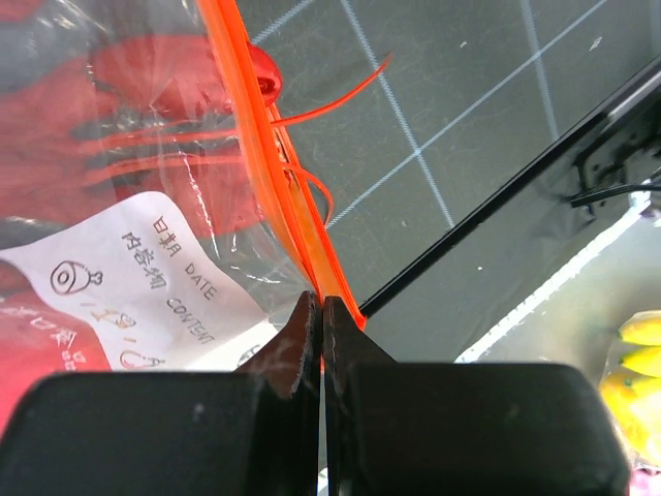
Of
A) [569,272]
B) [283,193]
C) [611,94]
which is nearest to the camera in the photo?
[283,193]

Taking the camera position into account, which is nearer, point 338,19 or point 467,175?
point 338,19

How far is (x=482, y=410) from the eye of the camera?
0.117 feet

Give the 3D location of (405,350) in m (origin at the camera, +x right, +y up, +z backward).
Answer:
(0.061, -0.083, -0.335)

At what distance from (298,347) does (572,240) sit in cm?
34.9

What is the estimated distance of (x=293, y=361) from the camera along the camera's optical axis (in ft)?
0.277

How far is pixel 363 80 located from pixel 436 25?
0.054 m

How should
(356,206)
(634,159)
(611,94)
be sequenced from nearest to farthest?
1. (356,206)
2. (611,94)
3. (634,159)

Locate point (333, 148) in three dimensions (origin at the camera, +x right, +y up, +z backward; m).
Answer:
(0.001, 0.060, -0.238)

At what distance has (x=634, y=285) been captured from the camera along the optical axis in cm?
43.6

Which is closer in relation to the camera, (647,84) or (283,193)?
(283,193)

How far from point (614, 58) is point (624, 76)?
0.022m

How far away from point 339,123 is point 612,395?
1.509 feet

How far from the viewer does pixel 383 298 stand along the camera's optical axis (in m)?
0.305

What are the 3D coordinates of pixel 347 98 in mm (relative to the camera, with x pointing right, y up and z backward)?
(9, 85, -228)

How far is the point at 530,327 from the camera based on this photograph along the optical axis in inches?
15.36

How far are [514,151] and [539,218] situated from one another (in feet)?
0.232

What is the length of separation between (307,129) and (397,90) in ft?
0.195

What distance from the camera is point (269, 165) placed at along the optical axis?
0.141m

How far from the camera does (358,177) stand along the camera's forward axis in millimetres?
253

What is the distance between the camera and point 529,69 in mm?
269

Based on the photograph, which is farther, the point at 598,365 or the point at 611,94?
the point at 598,365

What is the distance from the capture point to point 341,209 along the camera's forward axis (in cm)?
25.8
